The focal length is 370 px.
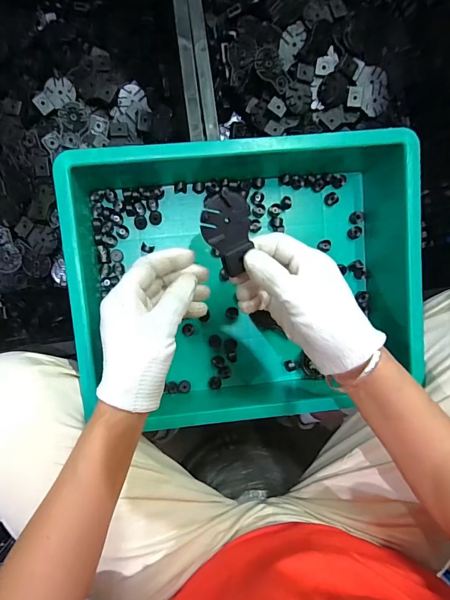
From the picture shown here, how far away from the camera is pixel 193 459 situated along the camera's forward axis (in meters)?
0.699

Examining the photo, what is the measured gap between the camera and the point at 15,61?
54.5 cm

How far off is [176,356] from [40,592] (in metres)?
0.249

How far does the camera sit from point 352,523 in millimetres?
412

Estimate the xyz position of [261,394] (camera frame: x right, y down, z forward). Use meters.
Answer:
(0.043, 0.114, 0.441)

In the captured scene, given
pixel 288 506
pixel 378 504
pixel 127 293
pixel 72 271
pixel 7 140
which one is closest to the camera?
pixel 127 293

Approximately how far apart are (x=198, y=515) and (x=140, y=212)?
34.9cm

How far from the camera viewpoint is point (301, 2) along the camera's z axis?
58.1cm

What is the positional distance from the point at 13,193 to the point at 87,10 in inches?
12.47

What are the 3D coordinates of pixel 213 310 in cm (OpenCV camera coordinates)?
(-1.4, 1.3, 43.0)

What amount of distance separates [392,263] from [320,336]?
0.569 feet

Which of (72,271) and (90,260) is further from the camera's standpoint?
(90,260)

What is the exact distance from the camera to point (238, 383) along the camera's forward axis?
0.433 metres

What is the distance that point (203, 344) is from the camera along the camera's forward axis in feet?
1.412

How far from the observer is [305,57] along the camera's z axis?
56.5 cm

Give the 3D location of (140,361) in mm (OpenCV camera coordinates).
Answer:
(-63, 46, 265)

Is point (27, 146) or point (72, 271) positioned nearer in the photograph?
point (72, 271)

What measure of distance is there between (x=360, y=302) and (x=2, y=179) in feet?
1.651

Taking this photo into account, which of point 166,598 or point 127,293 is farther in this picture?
point 166,598

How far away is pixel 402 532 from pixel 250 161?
431 millimetres

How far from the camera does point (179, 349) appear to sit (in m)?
0.428

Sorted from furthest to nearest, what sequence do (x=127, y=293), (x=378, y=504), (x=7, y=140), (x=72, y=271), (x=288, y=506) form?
1. (x=7, y=140)
2. (x=288, y=506)
3. (x=378, y=504)
4. (x=72, y=271)
5. (x=127, y=293)

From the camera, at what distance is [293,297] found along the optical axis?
291 millimetres
